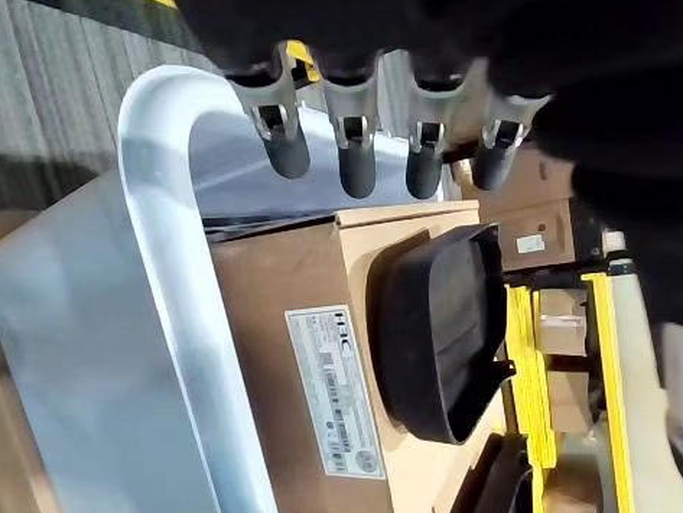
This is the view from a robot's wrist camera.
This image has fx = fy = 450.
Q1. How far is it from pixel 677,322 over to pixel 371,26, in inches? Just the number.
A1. 3.0

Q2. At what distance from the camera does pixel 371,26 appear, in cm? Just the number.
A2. 7.4

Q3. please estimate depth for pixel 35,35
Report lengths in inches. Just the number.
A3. 25.8

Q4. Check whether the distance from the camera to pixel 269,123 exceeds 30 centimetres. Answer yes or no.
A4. no

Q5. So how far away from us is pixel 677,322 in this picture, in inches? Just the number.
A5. 3.0

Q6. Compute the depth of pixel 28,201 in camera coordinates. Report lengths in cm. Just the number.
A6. 61.1

